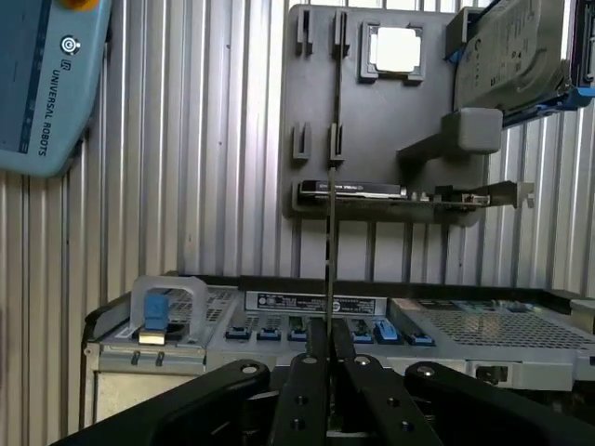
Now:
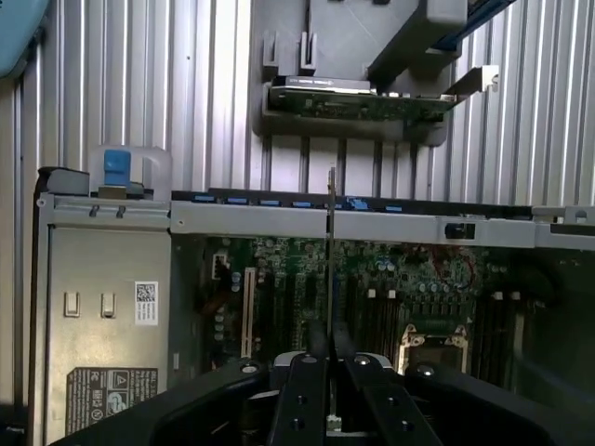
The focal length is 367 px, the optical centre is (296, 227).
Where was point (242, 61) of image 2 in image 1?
[272, 147]
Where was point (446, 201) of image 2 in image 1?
[478, 283]
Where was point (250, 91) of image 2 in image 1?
[280, 176]
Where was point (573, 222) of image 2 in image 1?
out of view
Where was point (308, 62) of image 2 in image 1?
[337, 153]
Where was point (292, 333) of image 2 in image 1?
hidden
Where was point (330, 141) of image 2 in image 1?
[359, 224]
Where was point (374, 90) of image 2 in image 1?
[404, 192]
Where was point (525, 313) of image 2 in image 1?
[562, 401]
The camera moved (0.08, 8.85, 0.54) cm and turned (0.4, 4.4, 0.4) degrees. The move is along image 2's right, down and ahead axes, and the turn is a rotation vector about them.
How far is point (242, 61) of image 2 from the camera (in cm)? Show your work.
In image 1: (272, 147)
Lens distortion: small
Without the rotation = (272, 147) rotated by (-0.4, -4.4, -0.4) degrees = (243, 149)
Shift in y = 149 - 61 = 88 px
Pixels from centre = 149 - 227 = -78 px
Depth = (focal length * move down - pixels from centre * move ahead) / shift = (367 * 8.85 - (-78) * 0.54) / 88 = (3247.95 - (-42.12)) / 88 = 3290.07 / 88 = 37.4 cm
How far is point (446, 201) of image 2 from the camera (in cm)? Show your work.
In image 1: (478, 283)
Lens distortion: small
Without the rotation = (478, 283) rotated by (-0.4, -4.4, -0.4) degrees = (445, 283)
Shift in y = 283 - 201 = 82 px
Pixels from centre = 283 - 227 = 56 px
Depth = (focal length * move down - pixels from centre * move ahead) / shift = (367 * 8.85 - 56 * 0.54) / 82 = (3247.95 - 30.24) / 82 = 3217.71 / 82 = 39.2 cm
